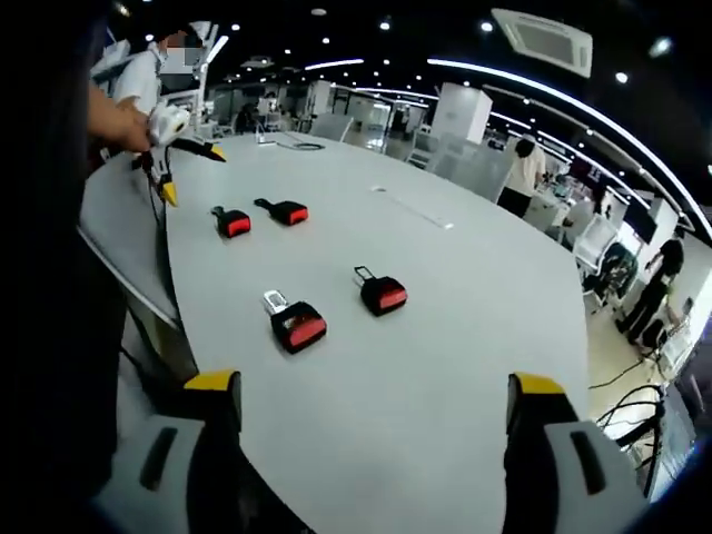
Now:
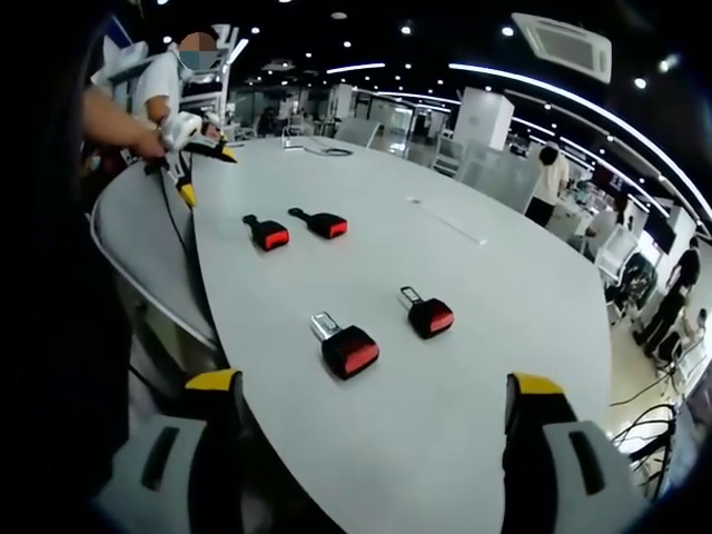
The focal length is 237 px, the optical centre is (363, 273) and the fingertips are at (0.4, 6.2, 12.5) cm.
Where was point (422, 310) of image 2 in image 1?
[373, 287]
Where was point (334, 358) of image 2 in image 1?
[282, 332]
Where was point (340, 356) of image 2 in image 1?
[287, 329]
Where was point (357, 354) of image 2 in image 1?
[303, 327]
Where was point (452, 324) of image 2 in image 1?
[405, 301]
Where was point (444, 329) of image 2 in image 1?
[397, 307]
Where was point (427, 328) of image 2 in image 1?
[378, 305]
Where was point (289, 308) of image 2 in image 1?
[247, 289]
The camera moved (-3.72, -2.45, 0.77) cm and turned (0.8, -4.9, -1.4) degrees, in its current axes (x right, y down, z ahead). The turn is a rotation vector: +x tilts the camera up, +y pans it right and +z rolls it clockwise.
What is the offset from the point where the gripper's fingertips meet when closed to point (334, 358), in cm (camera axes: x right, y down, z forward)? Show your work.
In image 1: (282, 332)
Lens distortion: too large to triangulate
Depth ≈ 23.0 cm
Right of the camera ≈ -3.0 cm
Down from the camera ≈ 8.7 cm
From the fingertips = (right, down, depth) - fingertips = (-3.0, 8.7, 23.0) - (0.4, 6.2, 12.5) = (-3.4, 2.5, 10.5) cm
Would the fingertips close on that exact spot? no
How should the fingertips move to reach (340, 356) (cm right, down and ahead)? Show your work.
In image 1: (287, 329)
Lens distortion: too large to triangulate
Depth ≈ 22.4 cm
Right of the camera ≈ -2.3 cm
Down from the camera ≈ 8.2 cm
From the fingertips = (right, down, depth) - fingertips = (-2.3, 8.2, 22.4) - (0.4, 6.2, 12.5) = (-2.7, 2.0, 9.9) cm
Would the fingertips close on that exact spot? no
